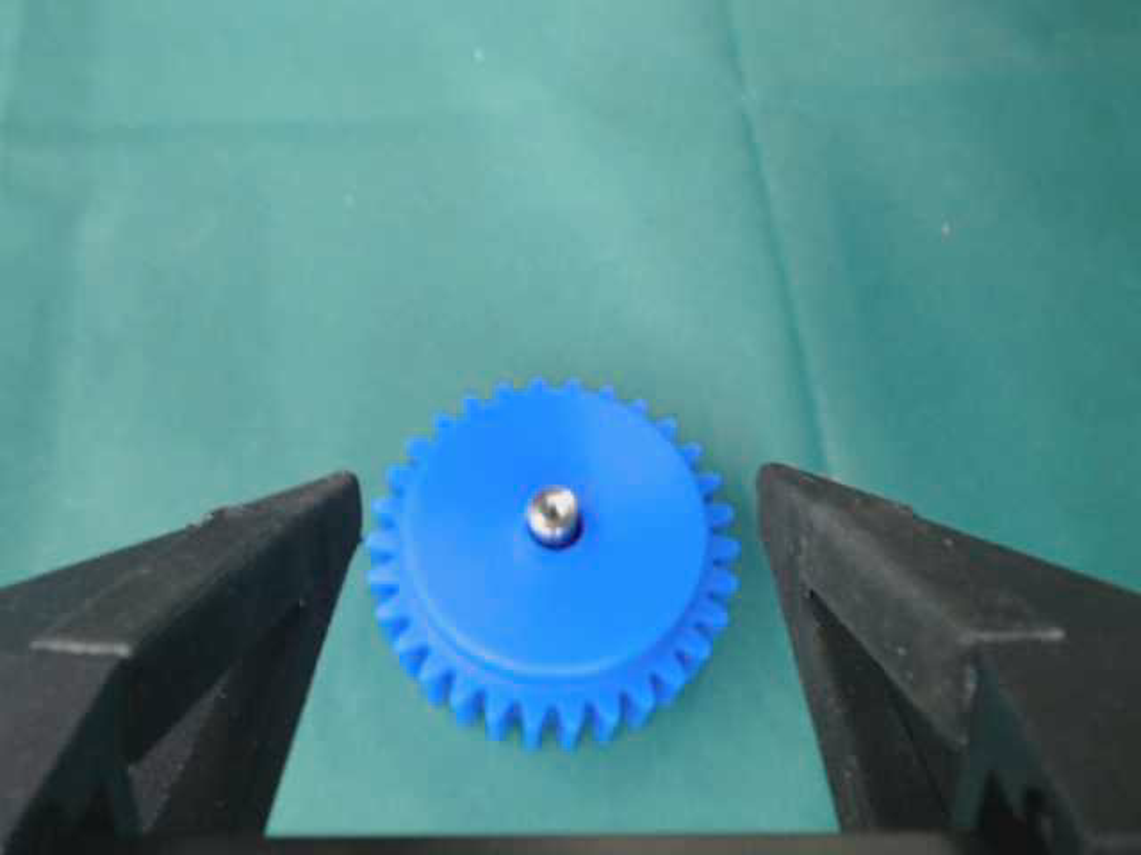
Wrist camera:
To grasp the gear, what opening width is needed?
A: 5.5 centimetres
B: 9.1 centimetres
C: 14.9 centimetres
D: 24.6 centimetres
B
Find the distance between the gear and the camera.
A: 15.6 centimetres
B: 27.0 centimetres
B
